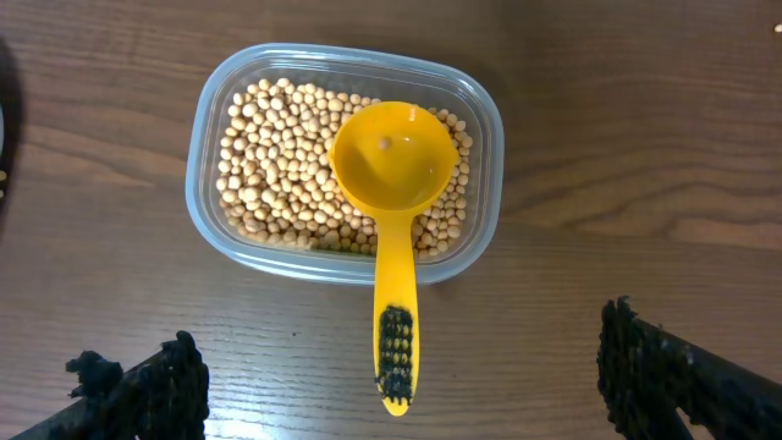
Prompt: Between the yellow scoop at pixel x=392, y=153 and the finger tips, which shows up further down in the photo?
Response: The finger tips.

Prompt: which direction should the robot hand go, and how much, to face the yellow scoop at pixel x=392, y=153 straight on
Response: 0.002 metres to the right / 0.009 metres up.

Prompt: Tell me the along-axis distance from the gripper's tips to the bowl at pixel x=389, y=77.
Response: 0.164 metres.

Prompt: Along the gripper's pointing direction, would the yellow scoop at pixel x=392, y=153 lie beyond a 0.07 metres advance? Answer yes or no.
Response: Yes.

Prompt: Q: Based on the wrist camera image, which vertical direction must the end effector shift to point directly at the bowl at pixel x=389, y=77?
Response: Up.

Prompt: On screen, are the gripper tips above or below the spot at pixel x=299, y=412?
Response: Above.

